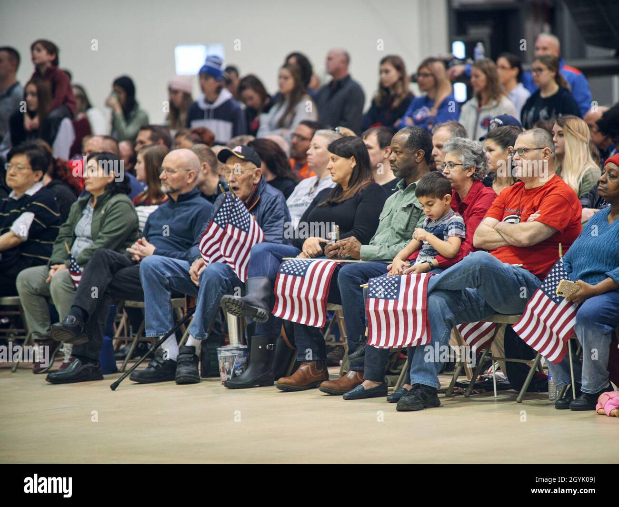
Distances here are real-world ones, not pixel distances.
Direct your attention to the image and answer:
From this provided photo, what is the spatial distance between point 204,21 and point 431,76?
41.3ft

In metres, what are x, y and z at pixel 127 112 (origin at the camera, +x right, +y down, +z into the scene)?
(-2.06, -1.60, 22.00)

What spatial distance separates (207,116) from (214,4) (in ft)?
31.3

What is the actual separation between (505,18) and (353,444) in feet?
65.7

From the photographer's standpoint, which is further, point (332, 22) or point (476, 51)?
point (332, 22)

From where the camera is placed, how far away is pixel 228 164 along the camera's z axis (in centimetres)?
1366

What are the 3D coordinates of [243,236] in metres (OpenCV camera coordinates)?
(-0.44, -0.11, 12.89)

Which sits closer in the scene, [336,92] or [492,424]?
[492,424]

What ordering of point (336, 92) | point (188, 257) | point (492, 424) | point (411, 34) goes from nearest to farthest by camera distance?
1. point (492, 424)
2. point (188, 257)
3. point (336, 92)
4. point (411, 34)

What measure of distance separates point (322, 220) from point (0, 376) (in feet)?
9.87

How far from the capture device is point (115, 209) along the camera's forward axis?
14484 millimetres

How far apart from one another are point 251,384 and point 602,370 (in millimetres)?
3287

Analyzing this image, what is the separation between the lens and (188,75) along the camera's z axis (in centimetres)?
2931

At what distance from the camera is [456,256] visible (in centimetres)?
1090

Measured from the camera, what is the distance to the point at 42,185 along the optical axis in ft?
52.1

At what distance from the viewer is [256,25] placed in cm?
2937

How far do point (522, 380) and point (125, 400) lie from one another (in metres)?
2.35

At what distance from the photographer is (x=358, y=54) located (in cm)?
2866

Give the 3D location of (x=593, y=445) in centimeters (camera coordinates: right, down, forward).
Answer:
(117, 80, 804)

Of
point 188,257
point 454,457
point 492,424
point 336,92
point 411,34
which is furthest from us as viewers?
point 411,34

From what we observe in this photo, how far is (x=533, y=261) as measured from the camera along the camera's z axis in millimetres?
10602

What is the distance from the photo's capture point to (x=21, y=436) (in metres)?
9.31

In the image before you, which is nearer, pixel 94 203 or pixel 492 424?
pixel 492 424
